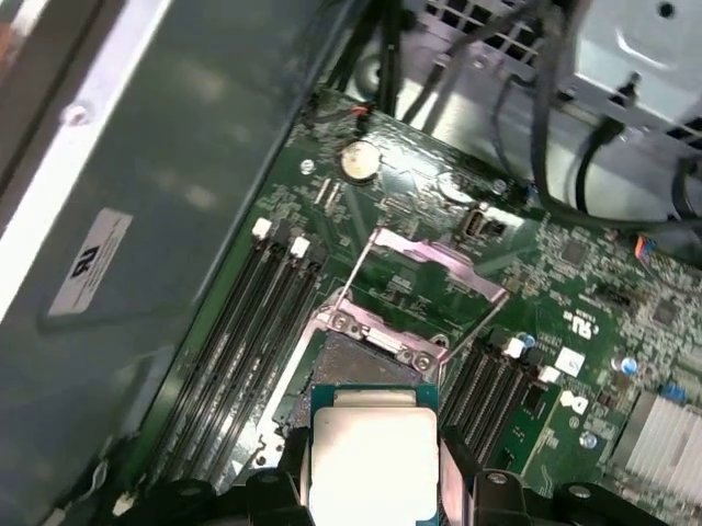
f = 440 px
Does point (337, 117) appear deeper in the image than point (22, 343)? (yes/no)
Yes
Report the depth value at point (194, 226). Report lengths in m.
About 0.174 m
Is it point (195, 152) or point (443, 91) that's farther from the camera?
Point (443, 91)
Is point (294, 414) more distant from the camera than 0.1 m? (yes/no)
Yes
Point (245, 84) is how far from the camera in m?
About 0.154 m
